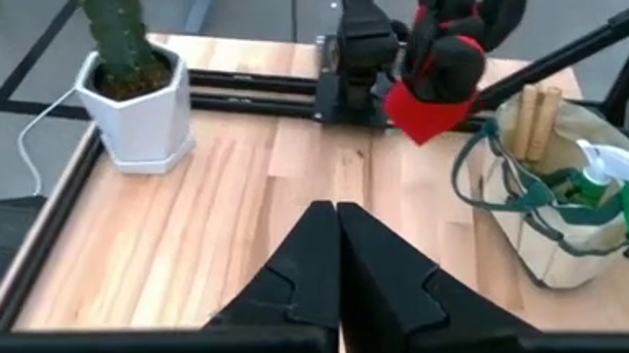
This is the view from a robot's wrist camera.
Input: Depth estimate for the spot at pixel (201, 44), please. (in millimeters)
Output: The camera is 920 millimeters from the spot at pixel (201, 44).
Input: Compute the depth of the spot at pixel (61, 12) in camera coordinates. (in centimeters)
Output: I'd estimate 244.6 centimeters.
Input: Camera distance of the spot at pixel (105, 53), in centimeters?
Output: Maybe 62.0 centimeters.
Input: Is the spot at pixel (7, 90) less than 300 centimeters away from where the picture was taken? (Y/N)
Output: Y
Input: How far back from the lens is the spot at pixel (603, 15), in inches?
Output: It's about 98.2 inches away.
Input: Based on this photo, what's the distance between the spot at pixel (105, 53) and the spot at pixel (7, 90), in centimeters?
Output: That's roughly 179.5 centimeters.
